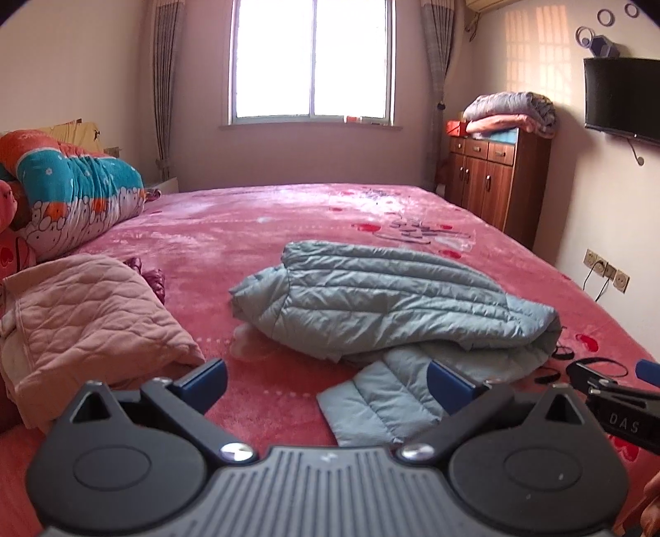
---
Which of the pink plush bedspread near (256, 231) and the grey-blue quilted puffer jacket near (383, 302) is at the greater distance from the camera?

The pink plush bedspread.

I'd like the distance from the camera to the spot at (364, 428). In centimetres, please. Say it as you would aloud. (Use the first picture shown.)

Twenty-nine centimetres.

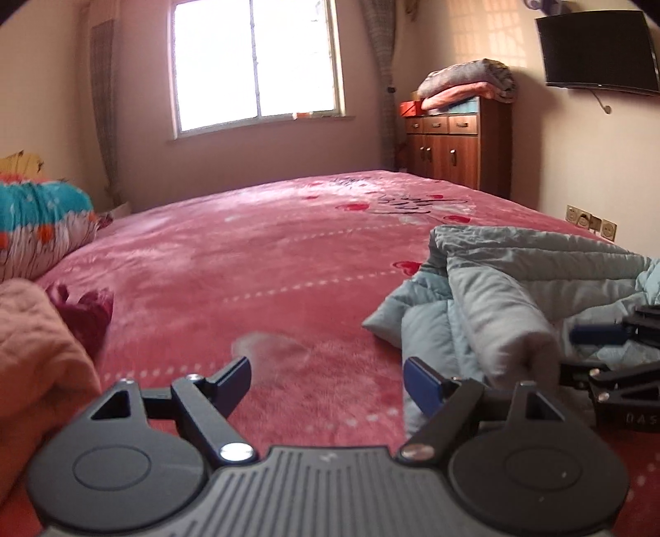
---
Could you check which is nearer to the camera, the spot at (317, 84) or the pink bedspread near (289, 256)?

The pink bedspread near (289, 256).

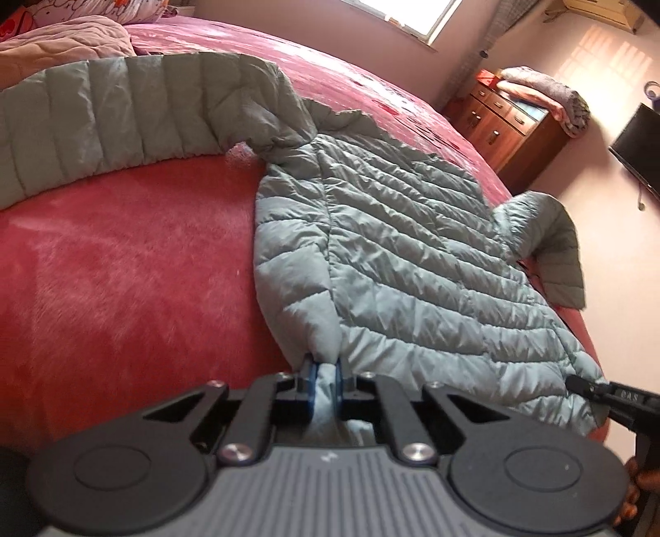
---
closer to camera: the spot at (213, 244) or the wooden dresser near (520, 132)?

The spot at (213, 244).

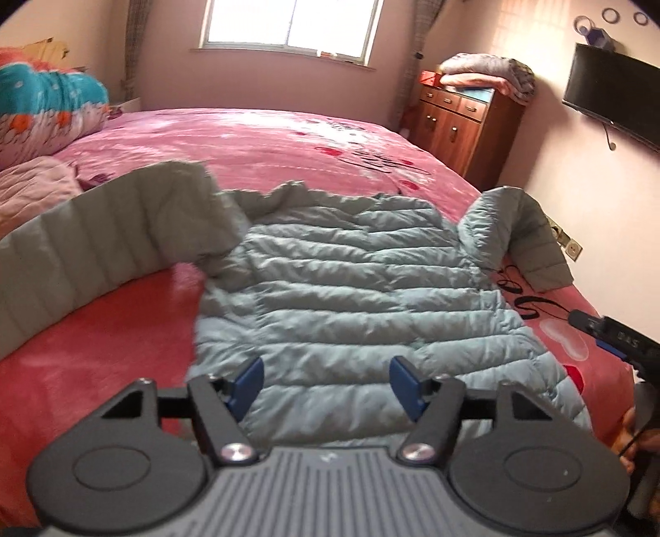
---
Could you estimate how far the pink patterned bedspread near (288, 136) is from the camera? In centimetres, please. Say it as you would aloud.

Ninety-seven centimetres.

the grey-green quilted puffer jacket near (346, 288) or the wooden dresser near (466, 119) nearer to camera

The grey-green quilted puffer jacket.

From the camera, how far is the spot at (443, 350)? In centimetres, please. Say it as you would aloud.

Thirty centimetres.

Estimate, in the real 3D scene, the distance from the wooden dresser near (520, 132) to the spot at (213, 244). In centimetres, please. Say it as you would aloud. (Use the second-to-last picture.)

Two hundred five centimetres.

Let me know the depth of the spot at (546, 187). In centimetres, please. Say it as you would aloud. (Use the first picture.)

One hundred sixty-one centimetres.

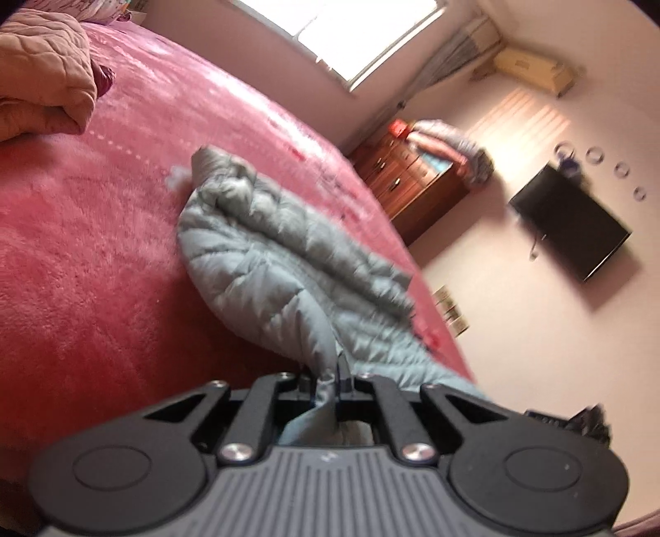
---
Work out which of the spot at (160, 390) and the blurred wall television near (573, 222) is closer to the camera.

The spot at (160, 390).

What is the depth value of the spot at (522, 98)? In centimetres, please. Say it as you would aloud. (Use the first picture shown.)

One hundred twenty-nine centimetres.

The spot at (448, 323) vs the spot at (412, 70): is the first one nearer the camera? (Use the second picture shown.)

Yes.

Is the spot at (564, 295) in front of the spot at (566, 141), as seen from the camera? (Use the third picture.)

Yes.

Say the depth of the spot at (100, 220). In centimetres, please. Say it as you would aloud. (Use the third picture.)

Twenty centimetres.

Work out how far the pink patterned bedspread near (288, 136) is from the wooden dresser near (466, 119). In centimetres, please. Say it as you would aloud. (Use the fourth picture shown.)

One hundred thirty-eight centimetres.

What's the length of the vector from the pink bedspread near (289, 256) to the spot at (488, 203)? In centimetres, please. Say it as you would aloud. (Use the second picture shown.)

Fifty-eight centimetres.

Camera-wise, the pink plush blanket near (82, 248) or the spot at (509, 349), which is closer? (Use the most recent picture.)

The pink plush blanket near (82, 248).

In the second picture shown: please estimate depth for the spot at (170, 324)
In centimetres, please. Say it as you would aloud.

Thirty-six centimetres.

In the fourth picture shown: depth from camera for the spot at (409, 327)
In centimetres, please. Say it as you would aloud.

Thirty-one centimetres.

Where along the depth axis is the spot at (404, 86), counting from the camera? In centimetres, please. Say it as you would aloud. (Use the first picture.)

Two hundred thirty-one centimetres.

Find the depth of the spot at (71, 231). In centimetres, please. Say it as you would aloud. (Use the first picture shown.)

Sixty-nine centimetres.

